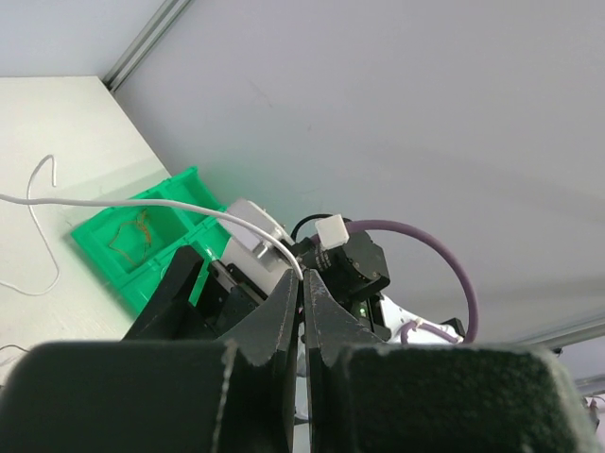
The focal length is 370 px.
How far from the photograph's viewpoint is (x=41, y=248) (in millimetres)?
574

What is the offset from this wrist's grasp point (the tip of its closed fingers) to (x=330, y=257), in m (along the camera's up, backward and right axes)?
(-0.003, -0.152, 0.022)

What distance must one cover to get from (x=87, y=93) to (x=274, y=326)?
0.900 metres

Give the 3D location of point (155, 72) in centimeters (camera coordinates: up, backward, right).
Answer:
(37.3, -85.4, -34.6)

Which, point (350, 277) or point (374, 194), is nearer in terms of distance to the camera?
point (350, 277)

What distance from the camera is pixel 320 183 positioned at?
82.6 centimetres

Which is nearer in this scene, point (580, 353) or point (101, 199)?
point (101, 199)

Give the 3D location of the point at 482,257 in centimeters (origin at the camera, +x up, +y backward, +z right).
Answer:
(-5.1, -76.6, 36.9)

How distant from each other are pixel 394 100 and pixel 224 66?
373 millimetres

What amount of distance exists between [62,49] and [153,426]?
871mm

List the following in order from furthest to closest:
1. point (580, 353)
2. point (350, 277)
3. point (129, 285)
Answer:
point (580, 353) → point (129, 285) → point (350, 277)

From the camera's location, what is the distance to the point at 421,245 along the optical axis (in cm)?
79.7

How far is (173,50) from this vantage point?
32.33 inches

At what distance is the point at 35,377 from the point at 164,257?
0.668 m

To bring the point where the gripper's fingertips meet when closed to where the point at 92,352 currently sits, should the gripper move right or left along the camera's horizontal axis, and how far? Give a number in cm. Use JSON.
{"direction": "left", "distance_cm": 1.7}

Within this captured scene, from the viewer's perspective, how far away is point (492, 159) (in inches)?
27.12

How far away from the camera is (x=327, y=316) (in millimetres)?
92

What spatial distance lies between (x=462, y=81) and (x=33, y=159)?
763mm

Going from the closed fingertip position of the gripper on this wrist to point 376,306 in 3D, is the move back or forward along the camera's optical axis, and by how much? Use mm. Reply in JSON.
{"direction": "forward", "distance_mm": 254}

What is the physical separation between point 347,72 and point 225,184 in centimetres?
38.8

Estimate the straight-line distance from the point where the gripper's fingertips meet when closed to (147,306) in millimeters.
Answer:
174

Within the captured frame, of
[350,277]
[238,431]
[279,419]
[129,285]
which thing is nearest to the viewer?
[238,431]

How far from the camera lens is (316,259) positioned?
30.7cm

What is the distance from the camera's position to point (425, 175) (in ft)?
2.434

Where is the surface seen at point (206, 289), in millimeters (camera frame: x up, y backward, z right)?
(-46, -300, -79)

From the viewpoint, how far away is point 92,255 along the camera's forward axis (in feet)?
1.996

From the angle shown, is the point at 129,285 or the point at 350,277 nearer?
the point at 350,277
